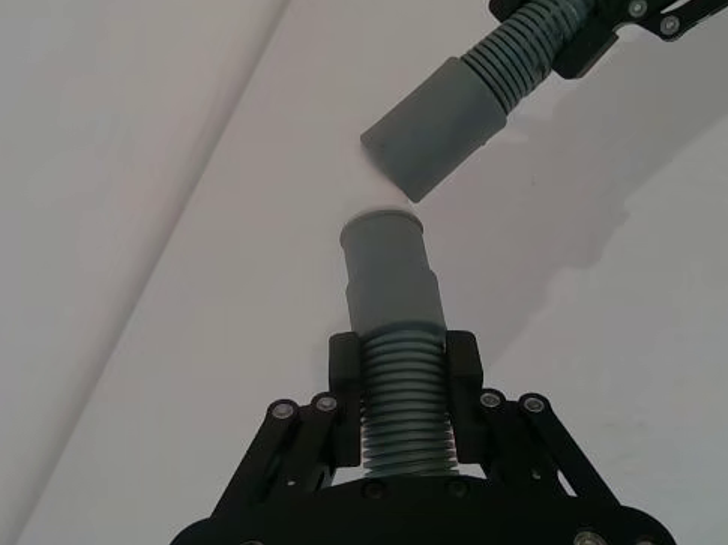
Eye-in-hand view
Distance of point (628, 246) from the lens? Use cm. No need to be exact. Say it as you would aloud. Twenty-four centimetres.
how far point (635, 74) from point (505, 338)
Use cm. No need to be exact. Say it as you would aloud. Fourteen centimetres.
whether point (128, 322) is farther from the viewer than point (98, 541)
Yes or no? Yes.
